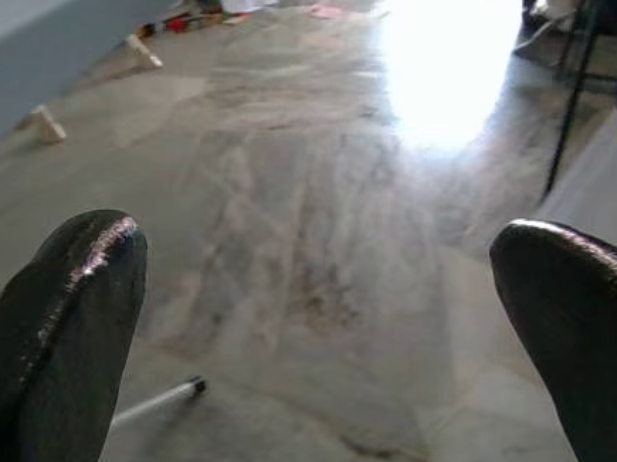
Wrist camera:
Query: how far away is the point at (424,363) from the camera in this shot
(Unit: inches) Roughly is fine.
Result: 40 in
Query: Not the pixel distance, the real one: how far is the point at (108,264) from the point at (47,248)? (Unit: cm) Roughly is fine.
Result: 1 cm
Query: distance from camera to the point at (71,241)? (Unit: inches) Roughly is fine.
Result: 3 in
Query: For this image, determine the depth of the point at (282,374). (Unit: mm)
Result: 981 mm
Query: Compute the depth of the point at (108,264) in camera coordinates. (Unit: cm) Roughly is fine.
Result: 8 cm
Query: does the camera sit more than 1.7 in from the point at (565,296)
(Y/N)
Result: Y
